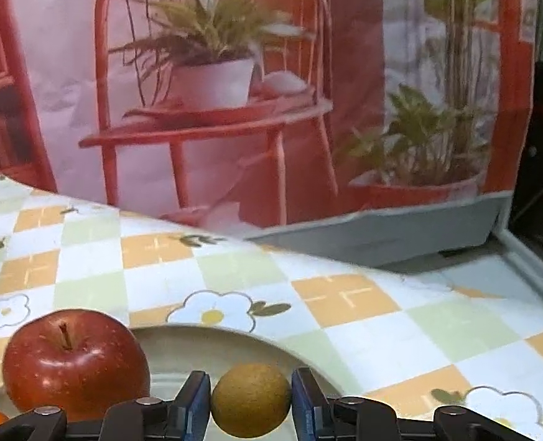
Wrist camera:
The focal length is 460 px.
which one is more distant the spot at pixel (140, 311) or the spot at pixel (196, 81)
spot at pixel (196, 81)

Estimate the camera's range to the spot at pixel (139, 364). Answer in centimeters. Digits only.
19.0

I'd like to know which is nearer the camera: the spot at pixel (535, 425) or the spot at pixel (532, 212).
spot at pixel (535, 425)

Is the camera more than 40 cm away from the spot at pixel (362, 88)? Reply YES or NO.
YES

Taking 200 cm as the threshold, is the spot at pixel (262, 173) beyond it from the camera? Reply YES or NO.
NO

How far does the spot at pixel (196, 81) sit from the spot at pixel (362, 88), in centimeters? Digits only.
32.0

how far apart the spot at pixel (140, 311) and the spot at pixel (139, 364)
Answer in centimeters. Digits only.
10.7

